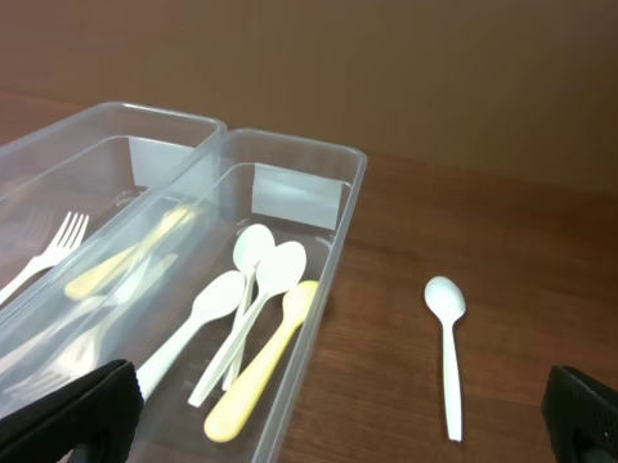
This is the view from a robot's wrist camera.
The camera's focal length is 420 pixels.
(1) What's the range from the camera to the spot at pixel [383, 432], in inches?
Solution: About 10.5 inches from the camera.
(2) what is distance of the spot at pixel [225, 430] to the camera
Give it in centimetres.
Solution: It's 25.2 centimetres away.
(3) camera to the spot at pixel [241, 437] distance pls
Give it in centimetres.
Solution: 25.8 centimetres or so.
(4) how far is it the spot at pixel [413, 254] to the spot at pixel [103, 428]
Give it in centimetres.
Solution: They're about 37.4 centimetres apart.
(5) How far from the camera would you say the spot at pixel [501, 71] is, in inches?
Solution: 20.7 inches.
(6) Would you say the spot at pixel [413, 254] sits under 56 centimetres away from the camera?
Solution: yes
